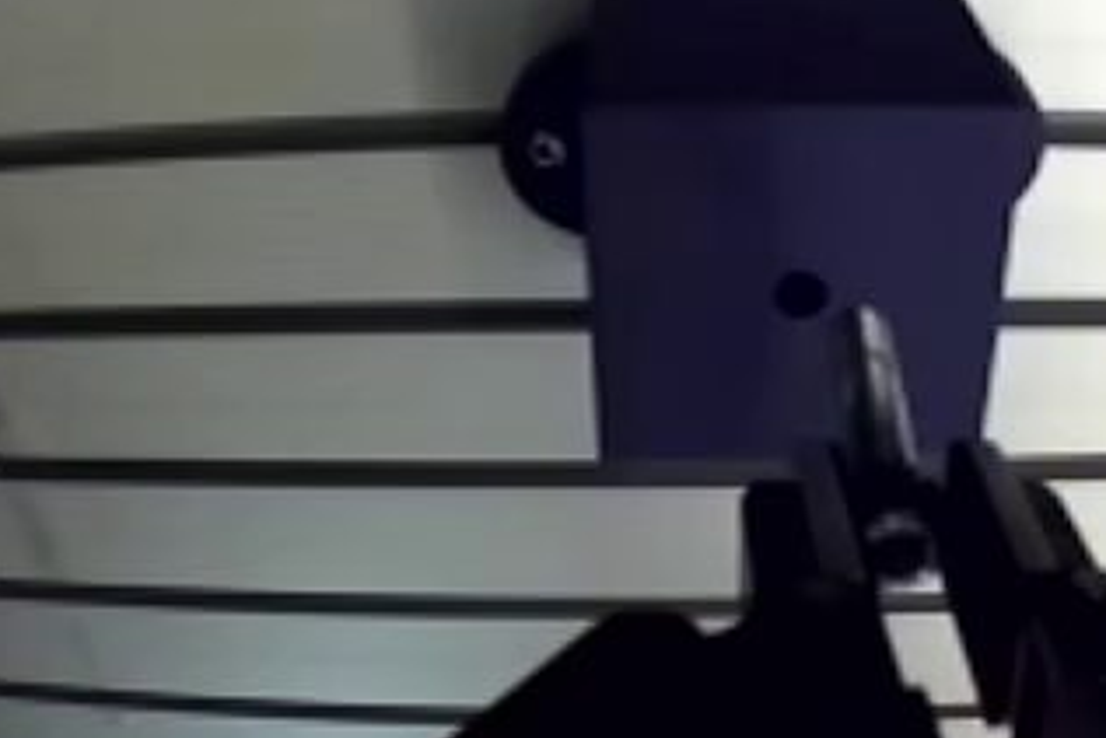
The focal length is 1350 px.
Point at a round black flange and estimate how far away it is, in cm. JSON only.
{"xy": [540, 131], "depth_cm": 28.1}
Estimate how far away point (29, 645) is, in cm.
40.2
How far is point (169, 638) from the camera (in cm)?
39.7
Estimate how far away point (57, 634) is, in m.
0.398
